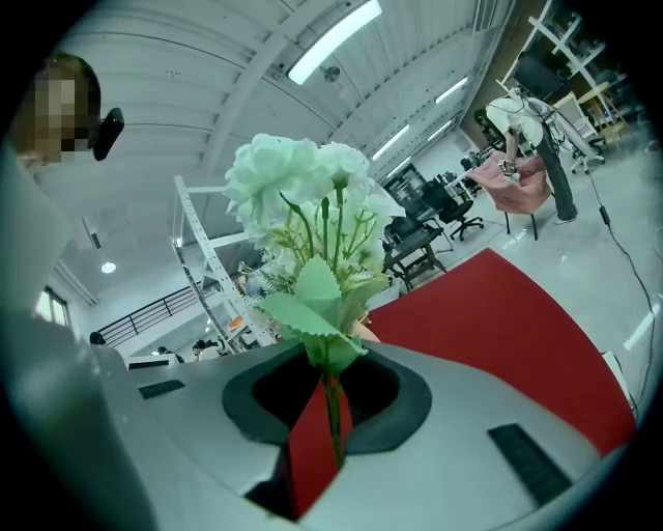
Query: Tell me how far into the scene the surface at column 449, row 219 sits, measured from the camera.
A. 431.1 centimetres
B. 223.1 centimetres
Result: B
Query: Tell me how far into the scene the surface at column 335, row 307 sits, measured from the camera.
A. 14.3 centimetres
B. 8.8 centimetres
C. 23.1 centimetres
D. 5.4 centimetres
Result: B
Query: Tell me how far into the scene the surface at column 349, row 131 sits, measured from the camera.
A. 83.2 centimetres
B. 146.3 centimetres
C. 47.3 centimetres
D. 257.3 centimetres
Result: D
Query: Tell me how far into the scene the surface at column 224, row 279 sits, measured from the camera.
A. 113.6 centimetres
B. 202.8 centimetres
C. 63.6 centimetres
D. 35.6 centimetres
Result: C
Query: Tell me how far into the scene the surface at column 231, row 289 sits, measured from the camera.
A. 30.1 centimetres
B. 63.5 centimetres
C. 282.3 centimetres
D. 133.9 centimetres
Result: B
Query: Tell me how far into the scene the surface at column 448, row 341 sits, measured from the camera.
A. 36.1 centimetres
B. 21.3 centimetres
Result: B
